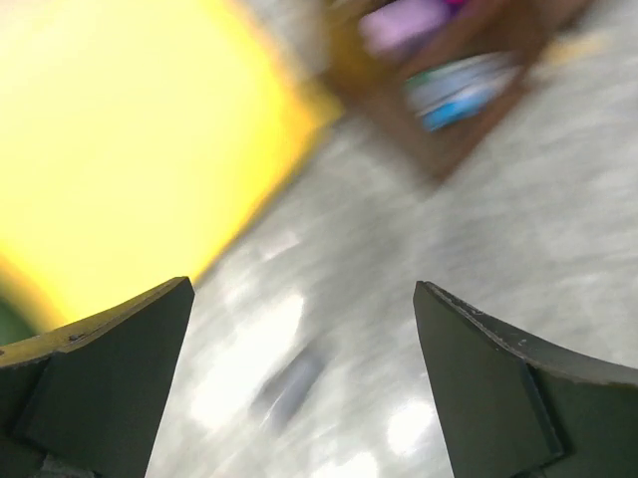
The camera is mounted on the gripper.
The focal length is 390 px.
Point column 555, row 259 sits 312 mm from the camera.
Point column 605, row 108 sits 323 mm from the camera.
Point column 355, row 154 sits 337 mm from the camera.
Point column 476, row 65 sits 279 mm from the camera.
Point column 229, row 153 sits 313 mm from the camera.
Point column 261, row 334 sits 326 mm from the camera.
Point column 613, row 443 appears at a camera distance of 54 mm.
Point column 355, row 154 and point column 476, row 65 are 113 mm apart.
